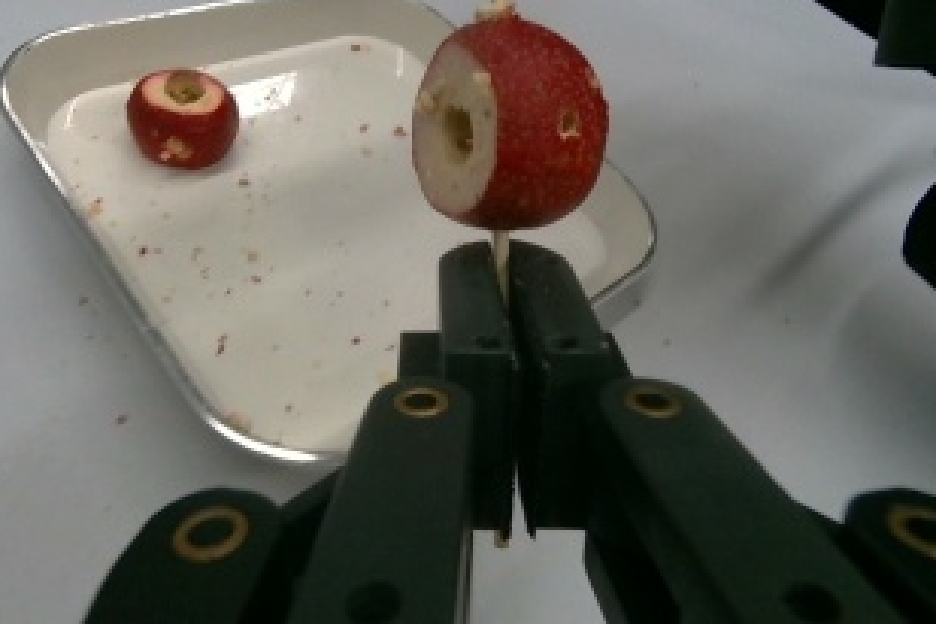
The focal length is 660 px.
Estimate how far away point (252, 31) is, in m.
0.224
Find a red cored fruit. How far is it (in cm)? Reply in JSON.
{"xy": [183, 107], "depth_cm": 17.6}
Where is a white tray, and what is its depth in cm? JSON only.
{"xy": [268, 252], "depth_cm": 17.6}
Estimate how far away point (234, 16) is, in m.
0.217
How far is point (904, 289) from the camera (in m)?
0.253
